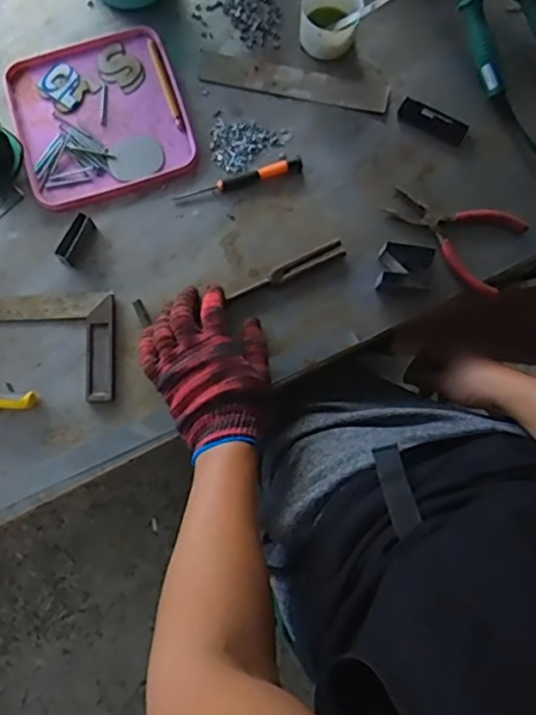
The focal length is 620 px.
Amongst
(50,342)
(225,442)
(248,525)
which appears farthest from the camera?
(50,342)

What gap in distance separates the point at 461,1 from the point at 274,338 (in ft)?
1.42

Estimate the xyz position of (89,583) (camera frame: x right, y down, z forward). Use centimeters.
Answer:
(-37.8, 47.1, 132.9)

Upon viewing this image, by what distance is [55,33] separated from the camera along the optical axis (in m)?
0.70

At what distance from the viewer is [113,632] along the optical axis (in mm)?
1321

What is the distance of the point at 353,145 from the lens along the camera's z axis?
2.278ft

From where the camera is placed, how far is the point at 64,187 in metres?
0.66

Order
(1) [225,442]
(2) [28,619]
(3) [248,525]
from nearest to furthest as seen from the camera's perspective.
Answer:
(3) [248,525] → (1) [225,442] → (2) [28,619]

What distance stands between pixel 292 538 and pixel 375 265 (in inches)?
11.46

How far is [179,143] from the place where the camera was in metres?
0.67

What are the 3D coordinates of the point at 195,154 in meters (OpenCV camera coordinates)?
(-0.082, -0.229, 0.677)

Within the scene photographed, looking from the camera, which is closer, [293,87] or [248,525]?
[248,525]

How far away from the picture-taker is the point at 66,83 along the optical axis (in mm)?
679

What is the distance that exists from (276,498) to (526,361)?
460 millimetres

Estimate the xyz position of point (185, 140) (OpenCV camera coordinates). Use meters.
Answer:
(-0.093, -0.244, 0.676)

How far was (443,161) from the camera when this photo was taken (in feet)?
2.27

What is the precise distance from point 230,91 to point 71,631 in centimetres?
113.6

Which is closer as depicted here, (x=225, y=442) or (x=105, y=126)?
(x=225, y=442)

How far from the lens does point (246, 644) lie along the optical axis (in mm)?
409

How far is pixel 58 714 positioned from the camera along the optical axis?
1301 mm

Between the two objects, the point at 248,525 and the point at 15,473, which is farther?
the point at 15,473

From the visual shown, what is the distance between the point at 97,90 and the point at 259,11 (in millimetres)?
213

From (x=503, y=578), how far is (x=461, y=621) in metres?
0.03
